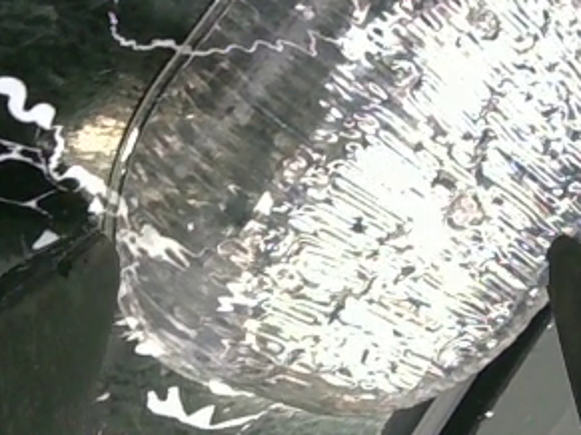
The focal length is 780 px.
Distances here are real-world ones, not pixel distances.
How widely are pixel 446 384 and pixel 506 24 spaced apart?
0.102 m

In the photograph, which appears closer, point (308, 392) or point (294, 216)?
point (294, 216)

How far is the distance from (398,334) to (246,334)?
4.0cm

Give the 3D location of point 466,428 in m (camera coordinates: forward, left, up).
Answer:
(0.272, -0.061, -0.072)

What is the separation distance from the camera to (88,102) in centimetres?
14.6

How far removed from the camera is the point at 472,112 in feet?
0.574

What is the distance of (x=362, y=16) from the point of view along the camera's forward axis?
15.7cm

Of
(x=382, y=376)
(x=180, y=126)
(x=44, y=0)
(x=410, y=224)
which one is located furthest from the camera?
(x=382, y=376)

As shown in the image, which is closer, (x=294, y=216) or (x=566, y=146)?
(x=294, y=216)

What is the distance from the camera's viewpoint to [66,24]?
0.450 ft

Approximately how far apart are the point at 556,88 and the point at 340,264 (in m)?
0.067

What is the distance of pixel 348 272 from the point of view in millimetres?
181

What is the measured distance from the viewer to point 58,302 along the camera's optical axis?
0.395 ft

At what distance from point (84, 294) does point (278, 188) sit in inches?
1.96

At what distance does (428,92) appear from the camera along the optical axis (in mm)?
168

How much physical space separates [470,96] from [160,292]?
81 mm

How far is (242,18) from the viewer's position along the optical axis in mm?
151

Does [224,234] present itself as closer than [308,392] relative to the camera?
Yes

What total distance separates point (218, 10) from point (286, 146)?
0.103 ft

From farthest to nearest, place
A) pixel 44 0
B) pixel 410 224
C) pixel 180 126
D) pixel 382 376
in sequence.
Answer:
pixel 382 376, pixel 410 224, pixel 180 126, pixel 44 0

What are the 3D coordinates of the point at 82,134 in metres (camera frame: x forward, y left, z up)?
(0.149, 0.039, 0.016)

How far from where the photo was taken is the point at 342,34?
6.19 inches

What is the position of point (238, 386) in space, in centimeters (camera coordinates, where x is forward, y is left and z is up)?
(19.9, 1.3, -4.2)
